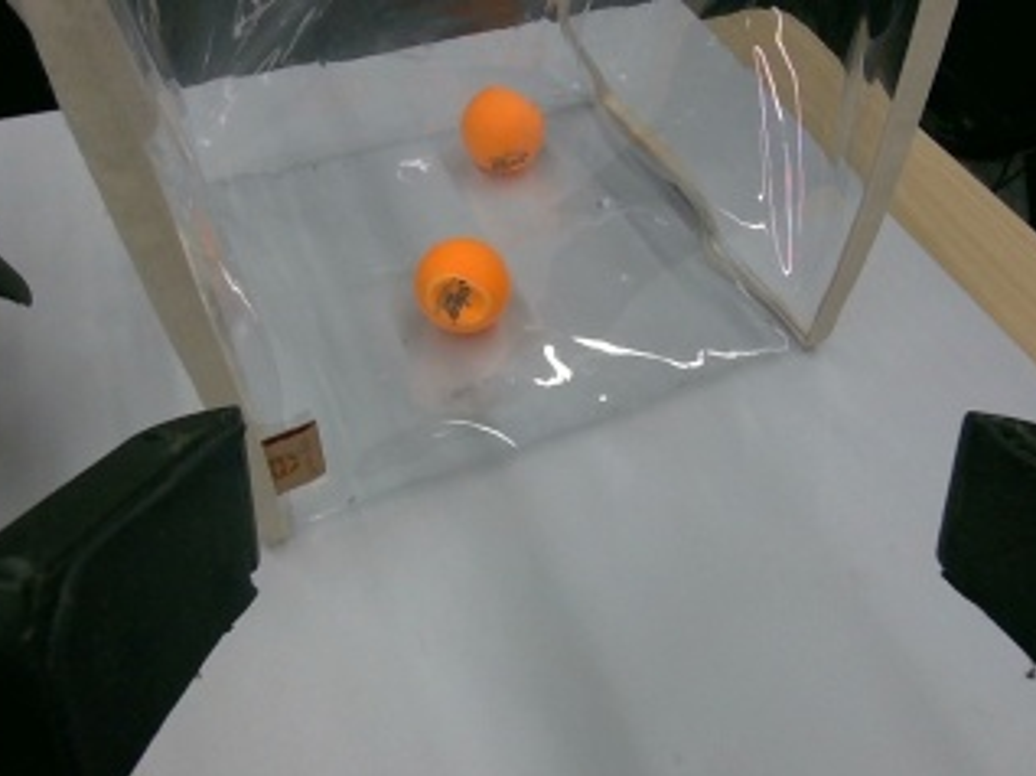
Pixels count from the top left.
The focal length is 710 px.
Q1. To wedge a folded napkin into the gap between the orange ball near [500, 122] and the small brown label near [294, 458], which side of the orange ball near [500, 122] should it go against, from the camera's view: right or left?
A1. left

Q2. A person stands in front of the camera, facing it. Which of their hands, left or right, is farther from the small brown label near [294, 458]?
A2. left

